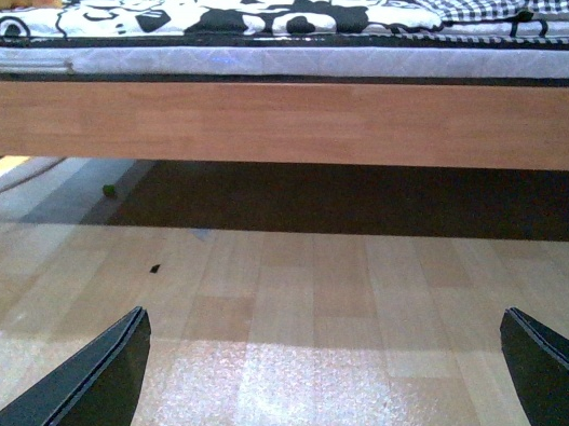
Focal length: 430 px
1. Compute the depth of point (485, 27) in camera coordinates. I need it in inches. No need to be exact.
The camera is 33 in from point (485, 27).
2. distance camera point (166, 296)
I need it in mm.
Depth: 947 mm.
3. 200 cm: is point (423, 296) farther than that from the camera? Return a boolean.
false
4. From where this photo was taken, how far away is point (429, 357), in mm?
That's 784 mm.
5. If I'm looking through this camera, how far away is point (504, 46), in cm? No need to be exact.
That's 83 cm.
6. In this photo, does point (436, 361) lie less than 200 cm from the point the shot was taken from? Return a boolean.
true
